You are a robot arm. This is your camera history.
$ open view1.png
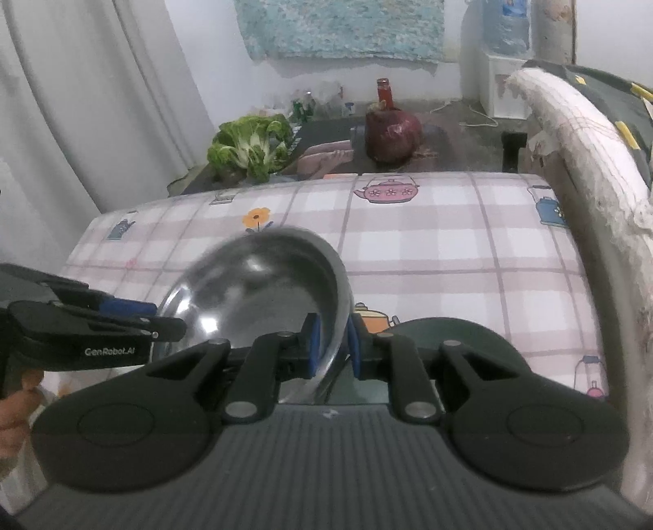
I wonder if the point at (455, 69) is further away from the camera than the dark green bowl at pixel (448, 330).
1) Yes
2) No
1)
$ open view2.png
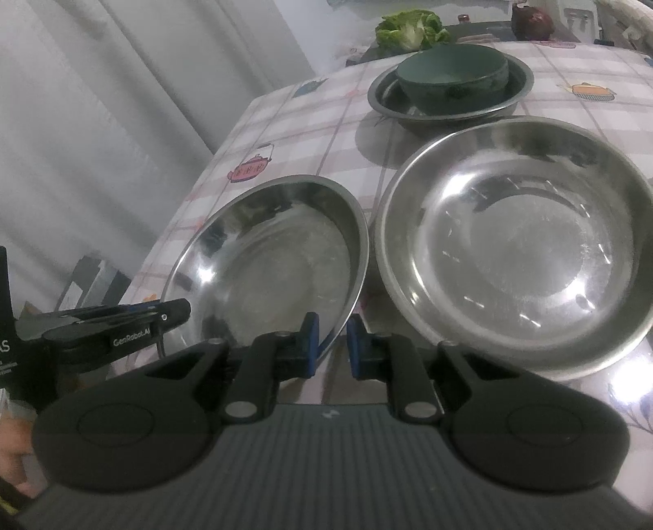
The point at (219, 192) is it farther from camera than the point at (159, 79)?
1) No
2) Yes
1)
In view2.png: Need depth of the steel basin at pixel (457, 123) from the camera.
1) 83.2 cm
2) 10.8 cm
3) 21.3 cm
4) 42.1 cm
3)
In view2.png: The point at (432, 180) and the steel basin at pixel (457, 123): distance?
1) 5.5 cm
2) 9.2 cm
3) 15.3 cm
1)
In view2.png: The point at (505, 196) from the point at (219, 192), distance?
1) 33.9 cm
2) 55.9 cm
1)
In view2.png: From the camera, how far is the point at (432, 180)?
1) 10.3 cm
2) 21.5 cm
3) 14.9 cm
2)
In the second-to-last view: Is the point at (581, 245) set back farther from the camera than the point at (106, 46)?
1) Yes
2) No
2)
